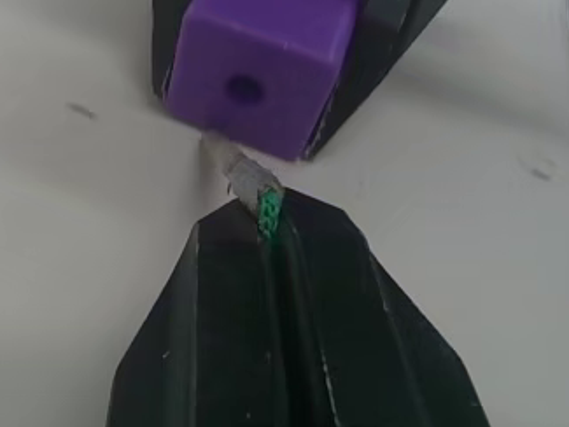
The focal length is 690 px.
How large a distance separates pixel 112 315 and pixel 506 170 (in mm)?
92

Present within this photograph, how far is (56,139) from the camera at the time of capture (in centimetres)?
12.6

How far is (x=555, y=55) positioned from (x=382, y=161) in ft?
0.23

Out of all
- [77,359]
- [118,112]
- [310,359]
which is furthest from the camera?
[118,112]

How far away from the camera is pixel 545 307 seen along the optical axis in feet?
0.45

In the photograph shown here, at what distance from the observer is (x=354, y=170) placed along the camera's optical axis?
0.14 m

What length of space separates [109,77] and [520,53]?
0.353 ft

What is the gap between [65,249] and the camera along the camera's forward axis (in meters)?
0.11

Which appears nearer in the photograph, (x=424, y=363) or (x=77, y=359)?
(x=424, y=363)

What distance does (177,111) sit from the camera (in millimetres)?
135

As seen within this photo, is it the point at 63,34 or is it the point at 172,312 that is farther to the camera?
the point at 63,34

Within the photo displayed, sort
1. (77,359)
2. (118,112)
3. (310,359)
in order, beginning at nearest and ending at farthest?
(310,359), (77,359), (118,112)

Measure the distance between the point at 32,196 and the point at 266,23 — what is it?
0.169ft

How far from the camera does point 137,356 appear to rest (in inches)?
2.70

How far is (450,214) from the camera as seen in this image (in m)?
0.14

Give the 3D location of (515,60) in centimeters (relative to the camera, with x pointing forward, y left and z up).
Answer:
(18.0, -5.9, 4.0)

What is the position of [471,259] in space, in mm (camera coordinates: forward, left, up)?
(138, -35, -9)

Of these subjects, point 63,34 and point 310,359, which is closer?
point 310,359

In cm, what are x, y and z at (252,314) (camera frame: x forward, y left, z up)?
(6.9, 0.3, -1.0)

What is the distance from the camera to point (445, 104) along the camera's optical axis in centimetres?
16.3

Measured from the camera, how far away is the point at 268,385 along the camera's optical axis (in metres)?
0.06

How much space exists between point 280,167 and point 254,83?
0.02 meters
